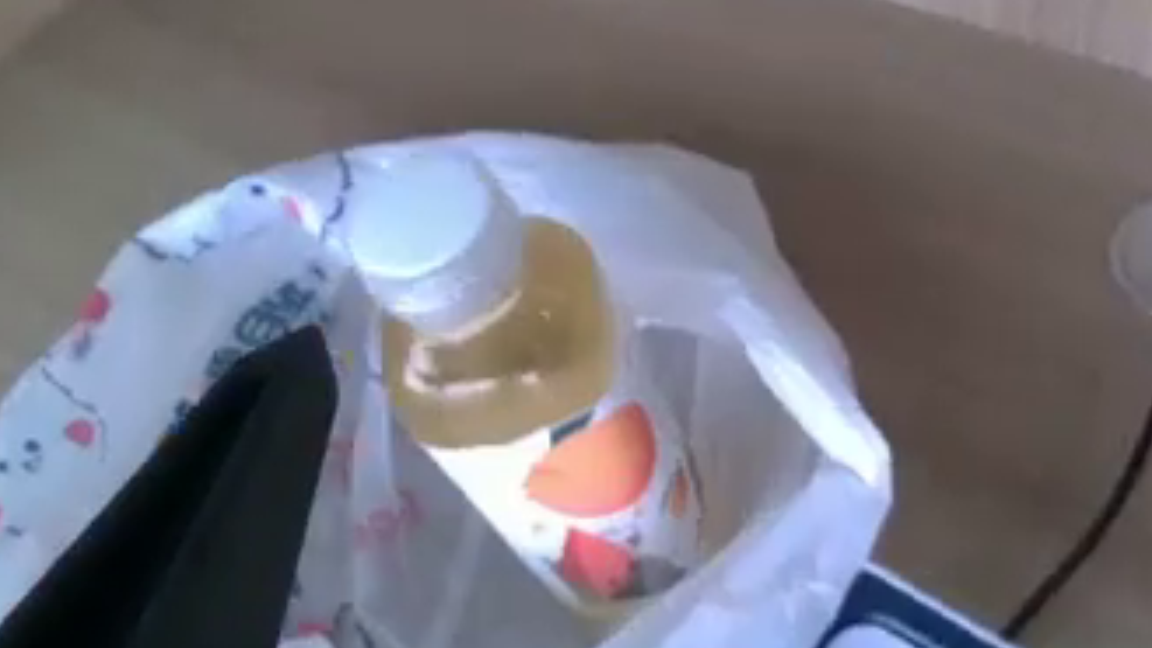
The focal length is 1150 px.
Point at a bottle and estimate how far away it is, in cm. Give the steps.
Location: (523, 397)
Opposite edges: (410, 437), (627, 331)
Span in pixels = √((627 − 410)² + (437 − 331)²) = 242 px
True span ≈ 6.3 cm
Depth = focal length × true span / span in pixels = 1150 × 6.3 / 242 = 29.9 cm
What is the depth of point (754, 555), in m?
0.325
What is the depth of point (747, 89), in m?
0.518
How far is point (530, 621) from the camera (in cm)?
40.3
